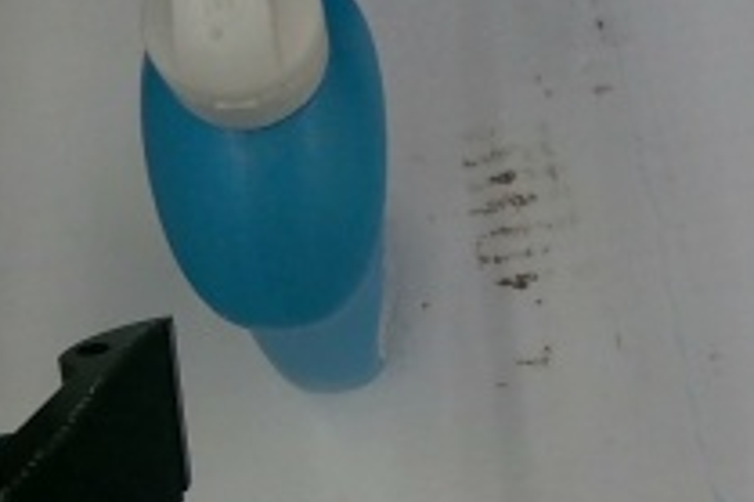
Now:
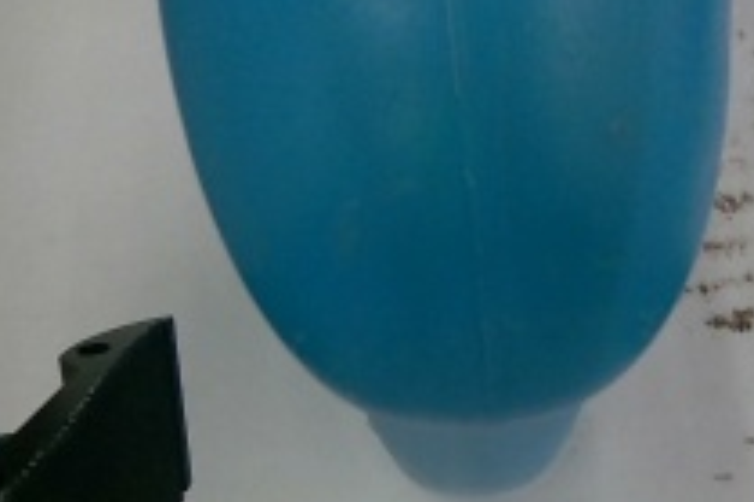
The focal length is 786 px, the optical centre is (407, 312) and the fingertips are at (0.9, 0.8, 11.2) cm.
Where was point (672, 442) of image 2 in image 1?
[469, 362]
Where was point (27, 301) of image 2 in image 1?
[21, 259]
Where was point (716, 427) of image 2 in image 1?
[498, 352]
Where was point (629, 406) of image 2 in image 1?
[442, 337]
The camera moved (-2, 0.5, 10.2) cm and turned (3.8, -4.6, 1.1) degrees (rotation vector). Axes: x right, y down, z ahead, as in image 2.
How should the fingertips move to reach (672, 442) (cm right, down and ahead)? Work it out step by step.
Same point in image 1: (469, 362)
Lens distortion: small
With the camera's turn undone = (469, 362) rotated by (-3.8, 4.6, -1.1) degrees = (535, 414)
Shift in x = 535 − 672 = -137 px
Pixels from centre = 535 − 407 = 128 px
Depth = (focal length × move right − pixels from centre × move ahead) ÷ shift = (786 × (-2) − 128 × 10.2) ÷ (-137) = (-1572 − 1305.6) ÷ (-137) = -2877.6 ÷ (-137) = 21.0 cm
Right of the camera = (x − centre x) × depth ÷ focal length = (672 − 407) × 21.0 ÷ 786 = 7.1 cm
Down from the camera = (y − centre y) × depth ÷ focal length = (442 − 312) × 21.0 ÷ 786 = 3.5 cm
Offset = (right, down, depth) − fingertips = (7.1, 3.5, 21.0) − (0.9, 0.8, 11.2) = (6.2, 2.7, 9.8) cm
Between the fingers? no
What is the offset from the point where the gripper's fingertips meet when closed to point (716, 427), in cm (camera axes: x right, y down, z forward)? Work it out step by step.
Same point in image 1: (498, 352)
Lens distortion: small
With the camera's turn undone = (498, 352) rotated by (-3.8, 4.6, -1.1) degrees = (565, 403)
Shift in x = 565 − 716 = -151 px
Pixels from centre = 565 − 407 = 158 px
Depth = (focal length × move right − pixels from centre × move ahead) ÷ shift = (786 × (-2) − 158 × 10.2) ÷ (-151) = (-1572 − 1611.6) ÷ (-151) = -3183.6 ÷ (-151) = 21.1 cm
Right of the camera = (x − centre x) × depth ÷ focal length = (716 − 407) × 21.1 ÷ 786 = 8.3 cm
Down from the camera = (y − centre y) × depth ÷ focal length = (427 − 312) × 21.1 ÷ 786 = 3.1 cm
Offset = (right, down, depth) − fingertips = (8.3, 3.1, 21.1) − (0.9, 0.8, 11.2) = (7.4, 2.3, 9.9) cm
Between the fingers? no
